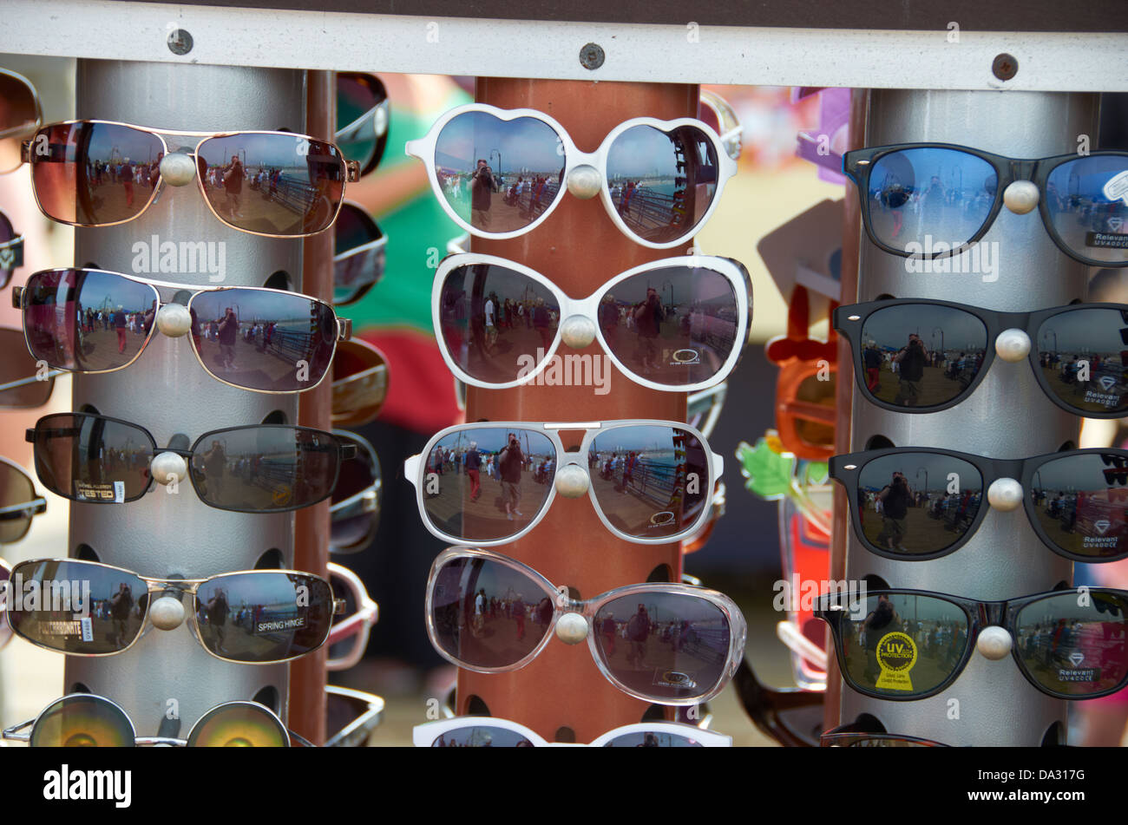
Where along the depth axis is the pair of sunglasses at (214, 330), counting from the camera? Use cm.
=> About 67.3 cm
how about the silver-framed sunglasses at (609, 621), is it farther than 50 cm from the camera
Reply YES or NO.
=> YES
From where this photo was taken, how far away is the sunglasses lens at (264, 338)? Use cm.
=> About 67.7 cm
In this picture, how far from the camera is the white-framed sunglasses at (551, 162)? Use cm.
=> About 66.8 cm
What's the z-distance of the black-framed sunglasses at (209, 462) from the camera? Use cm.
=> About 68.1 cm
